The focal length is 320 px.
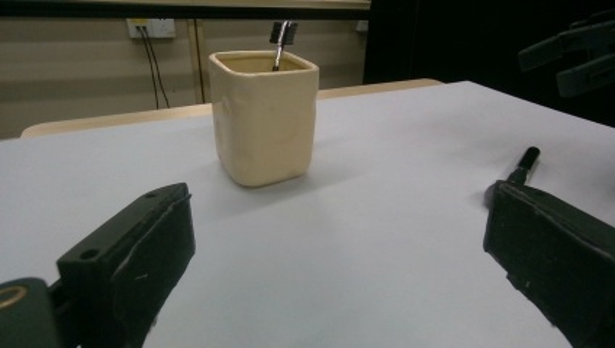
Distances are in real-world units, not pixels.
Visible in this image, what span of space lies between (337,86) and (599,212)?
1697mm

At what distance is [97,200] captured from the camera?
0.269 m

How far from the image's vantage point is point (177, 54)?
1.341 metres

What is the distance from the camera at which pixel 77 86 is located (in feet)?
3.928

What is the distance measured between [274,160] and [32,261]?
0.188 m

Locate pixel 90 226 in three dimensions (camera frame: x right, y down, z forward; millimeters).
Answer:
(-168, 41, 242)

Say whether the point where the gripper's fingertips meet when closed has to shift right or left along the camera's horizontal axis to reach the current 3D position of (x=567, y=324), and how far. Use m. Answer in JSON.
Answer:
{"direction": "right", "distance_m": 0.043}

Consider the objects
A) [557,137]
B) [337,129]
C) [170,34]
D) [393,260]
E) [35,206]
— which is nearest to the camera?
[393,260]

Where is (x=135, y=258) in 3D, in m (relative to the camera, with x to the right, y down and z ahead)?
(-0.037, 0.018, 0.066)

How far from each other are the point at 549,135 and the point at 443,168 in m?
0.237

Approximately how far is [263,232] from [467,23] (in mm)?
1302

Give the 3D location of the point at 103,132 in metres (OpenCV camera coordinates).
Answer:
(-0.244, -0.049, 0.372)

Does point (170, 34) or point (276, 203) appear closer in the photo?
point (276, 203)

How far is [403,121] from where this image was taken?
47.2cm

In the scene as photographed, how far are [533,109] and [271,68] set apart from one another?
1.660ft

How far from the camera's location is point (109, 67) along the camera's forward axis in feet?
4.012

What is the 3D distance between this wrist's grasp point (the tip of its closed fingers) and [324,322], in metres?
0.111

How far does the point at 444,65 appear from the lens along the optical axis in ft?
4.391

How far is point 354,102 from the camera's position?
52.8cm

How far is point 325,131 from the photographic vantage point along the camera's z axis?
41.9cm

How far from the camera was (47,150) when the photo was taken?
0.333m

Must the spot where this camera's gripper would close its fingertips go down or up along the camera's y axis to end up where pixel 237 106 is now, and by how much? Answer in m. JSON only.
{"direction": "up", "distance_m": 0.061}

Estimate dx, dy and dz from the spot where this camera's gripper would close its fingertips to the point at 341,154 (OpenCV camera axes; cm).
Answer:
(2.9, -3.0, 25.5)

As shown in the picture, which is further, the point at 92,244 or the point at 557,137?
the point at 557,137

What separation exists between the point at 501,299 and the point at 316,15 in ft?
3.948

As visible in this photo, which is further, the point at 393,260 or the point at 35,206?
the point at 35,206

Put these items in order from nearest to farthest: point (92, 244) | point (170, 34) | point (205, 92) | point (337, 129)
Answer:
point (92, 244)
point (337, 129)
point (170, 34)
point (205, 92)
